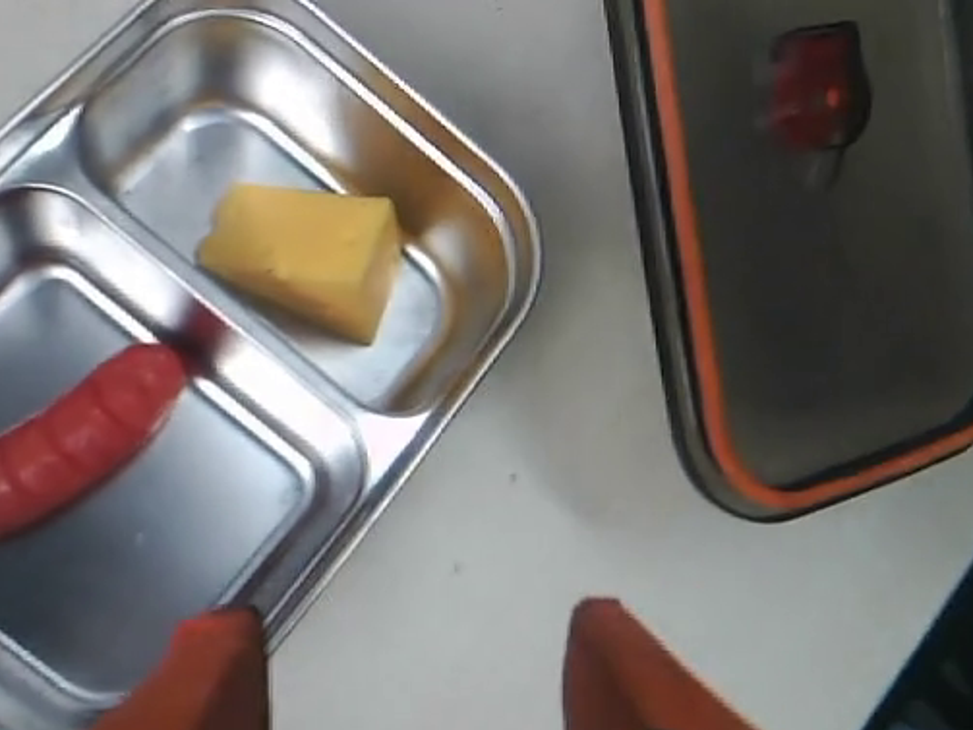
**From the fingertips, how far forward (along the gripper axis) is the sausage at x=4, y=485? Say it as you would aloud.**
fifteen centimetres

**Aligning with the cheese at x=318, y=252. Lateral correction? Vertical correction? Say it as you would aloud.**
left by three centimetres, then up by one centimetre

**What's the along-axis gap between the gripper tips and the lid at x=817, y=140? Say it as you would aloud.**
nineteen centimetres

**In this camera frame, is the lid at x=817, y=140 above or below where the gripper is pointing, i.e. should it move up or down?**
up

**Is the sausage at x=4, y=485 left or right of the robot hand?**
left

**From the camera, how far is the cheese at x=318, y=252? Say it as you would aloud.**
thirty-one centimetres

